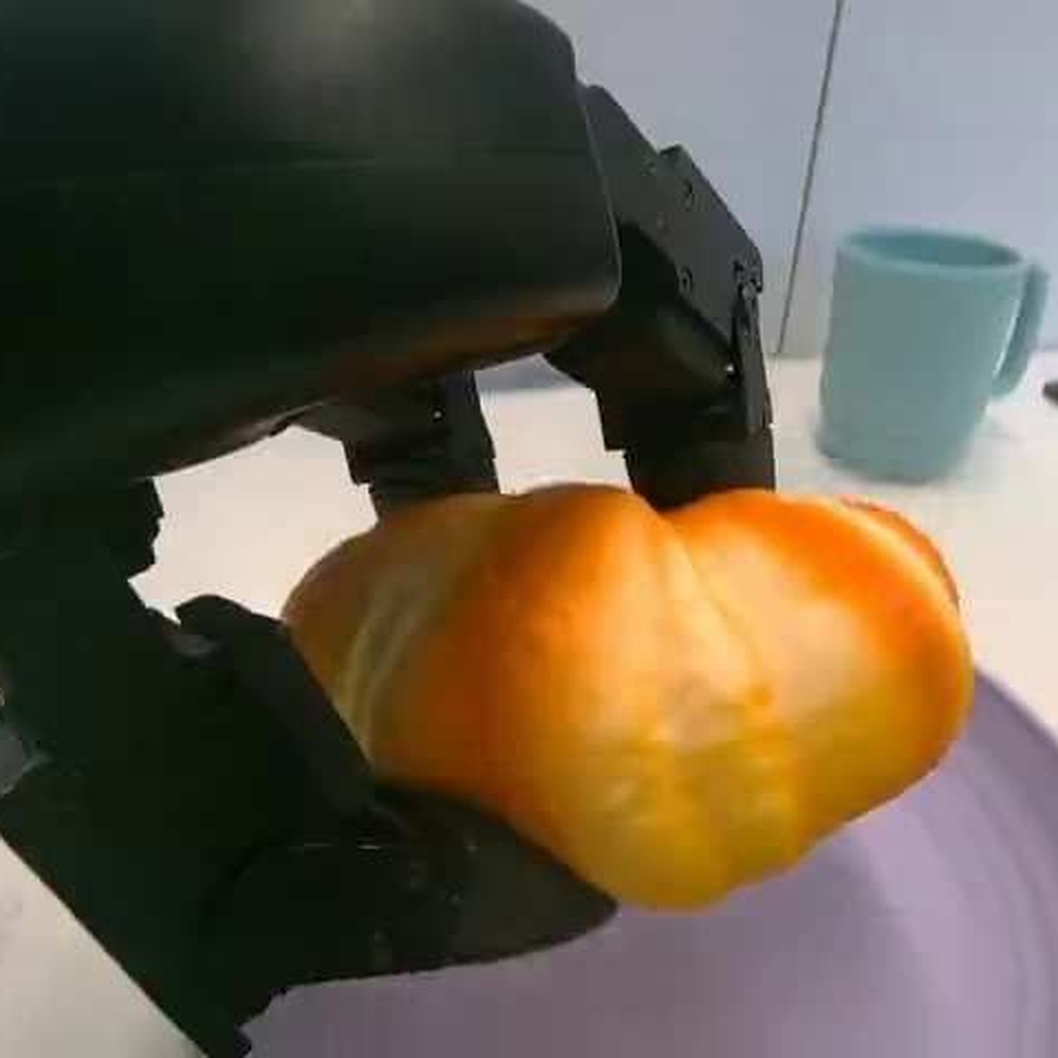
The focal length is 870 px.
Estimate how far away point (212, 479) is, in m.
0.381
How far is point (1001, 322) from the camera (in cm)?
37.3
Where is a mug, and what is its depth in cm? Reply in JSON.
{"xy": [937, 309], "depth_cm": 36.5}
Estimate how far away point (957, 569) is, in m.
0.351
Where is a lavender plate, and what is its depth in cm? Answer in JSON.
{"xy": [977, 920], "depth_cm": 20.4}
